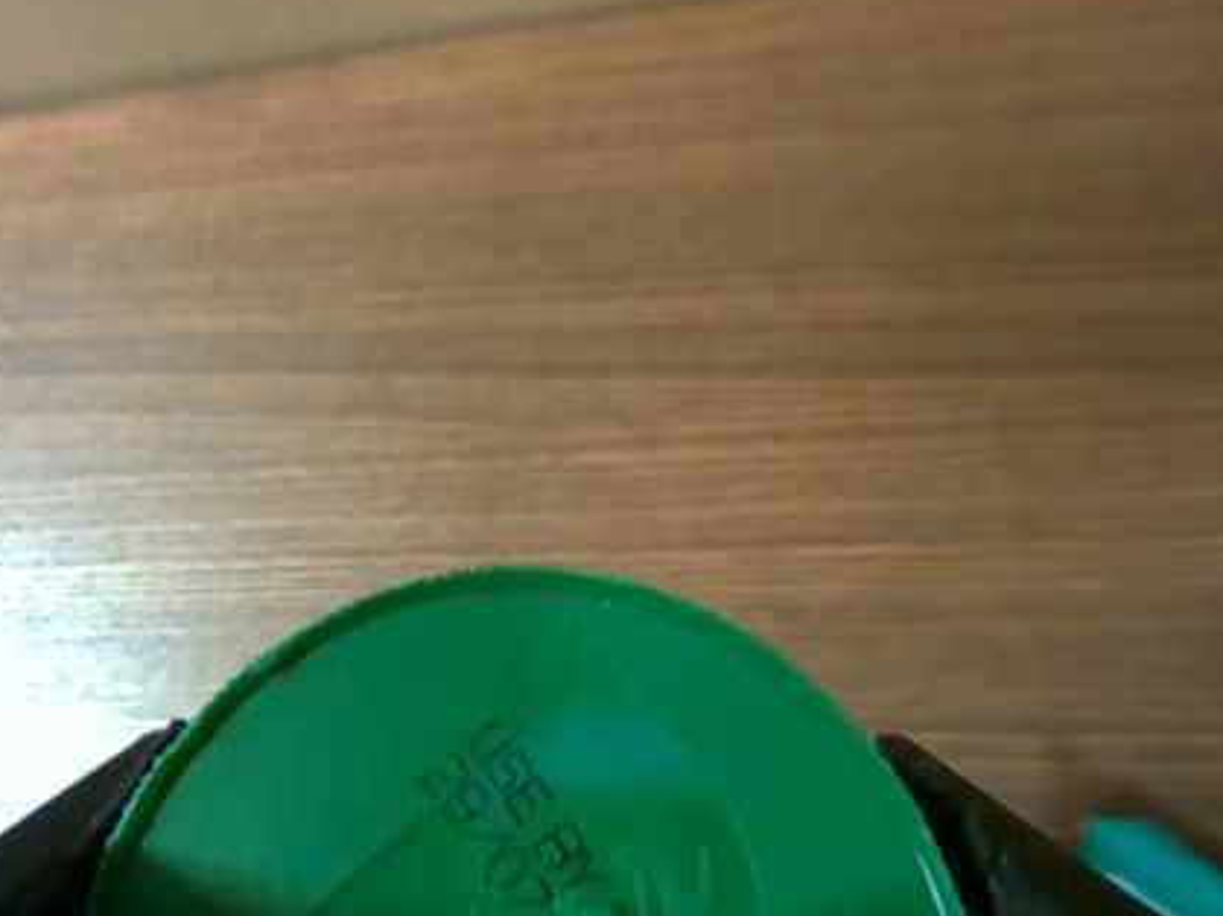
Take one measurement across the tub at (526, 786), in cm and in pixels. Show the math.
Actual size ≈ 5.6 cm
Edges: (159, 765), (888, 765)
Size in the image = 888 - 159 = 729 px
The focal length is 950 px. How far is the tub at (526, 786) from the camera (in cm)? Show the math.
Depth = focal length · actual size / size in the image = 950 · 5.6 / 729 = 7.3 cm
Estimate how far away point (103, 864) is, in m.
0.072
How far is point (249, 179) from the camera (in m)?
0.306
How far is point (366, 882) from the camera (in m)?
0.070
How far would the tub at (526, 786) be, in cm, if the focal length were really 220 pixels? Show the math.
Depth = focal length · actual size / size in the image = 220 · 5.6 / 729 = 1.7 cm
